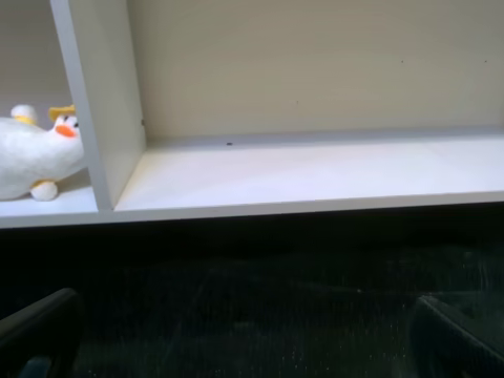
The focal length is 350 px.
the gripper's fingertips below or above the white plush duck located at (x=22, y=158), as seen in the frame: below
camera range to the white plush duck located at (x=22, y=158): 30.2 cm
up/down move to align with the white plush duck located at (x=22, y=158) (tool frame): 4.3 cm down
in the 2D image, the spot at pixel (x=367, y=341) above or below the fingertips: below
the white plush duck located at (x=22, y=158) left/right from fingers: 20.2 cm left
